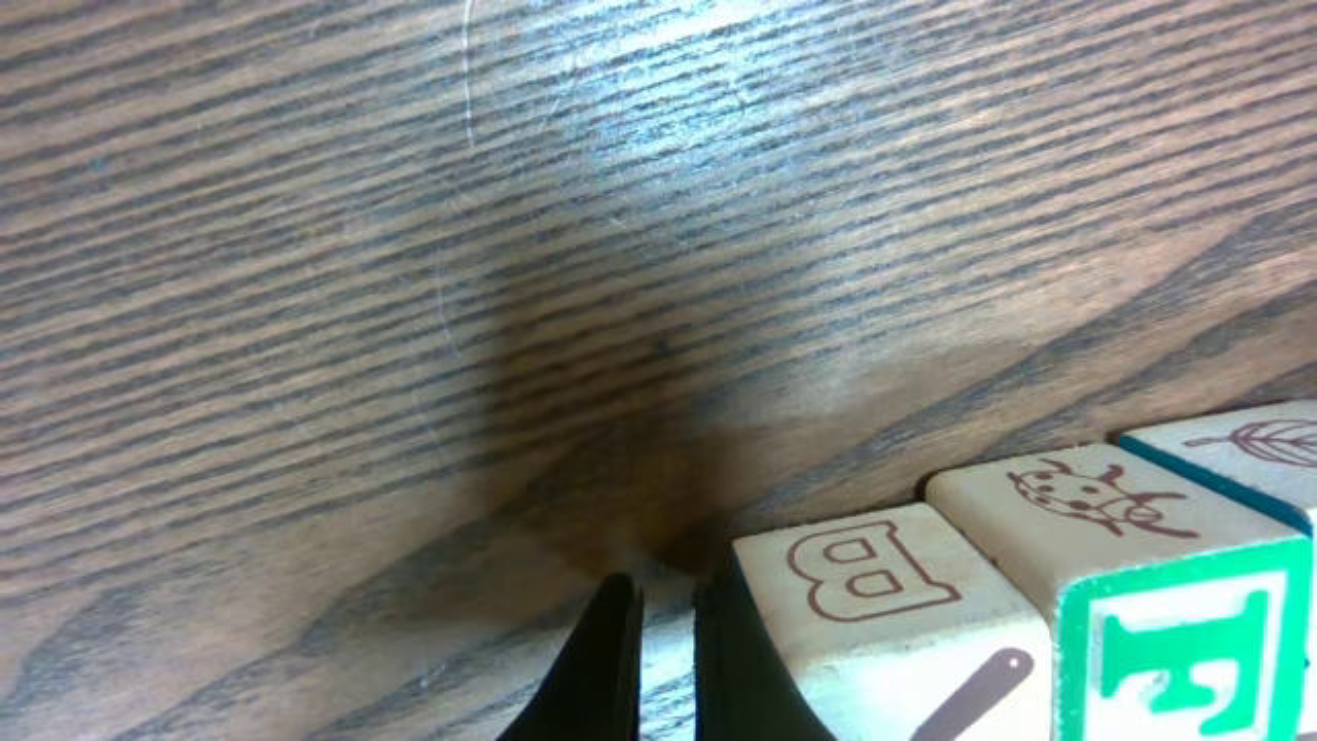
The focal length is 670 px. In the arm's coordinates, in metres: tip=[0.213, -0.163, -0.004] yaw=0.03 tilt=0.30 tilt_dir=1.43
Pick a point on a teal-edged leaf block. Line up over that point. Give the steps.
Teal-edged leaf block: at (1241, 441)
Where the gripper would land: (652, 584)
Gap right in the image ≈ 0.081 m
Gap up in the image ≈ 0.026 m
Image right, in the arm's axes = (cos(yaw), sin(yaw)) = (cos(0.03), sin(0.03)) = (1.000, 0.030)
Image up, in the arm's axes = (-sin(yaw), cos(yaw)) = (-0.030, 1.000)
Move = gap right × image right + gap up × image up = 0.081 × (1.000, 0.030) + 0.026 × (-0.030, 1.000) = (0.080, 0.028) m
Goal = tip + move = (0.213, -0.163) + (0.080, 0.028) = (0.293, -0.135) m
Length of the move = √(0.080² + 0.028²) = 0.085 m
Lined up to begin with (within 0.02 m)? 0.085 ≥ 0.02, so no
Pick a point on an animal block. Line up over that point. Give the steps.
Animal block: at (1087, 505)
Where the gripper would land: (652, 584)
Gap right in the image ≈ 0.055 m
Gap up in the image ≈ 0.019 m
Image right, in the arm's axes = (cos(yaw), sin(yaw)) = (cos(0.03), sin(0.03)) = (1.000, 0.030)
Image up, in the arm's axes = (-sin(yaw), cos(yaw)) = (-0.030, 1.000)
Move = gap right × image right + gap up × image up = 0.055 × (1.000, 0.030) + 0.019 × (-0.030, 1.000) = (0.054, 0.021) m
Goal = tip + move = (0.213, -0.163) + (0.054, 0.021) = (0.267, -0.142) m
Length of the move = √(0.054² + 0.021²) = 0.058 m
Lined up to begin with (within 0.02 m)? 0.058 ≥ 0.02, so no
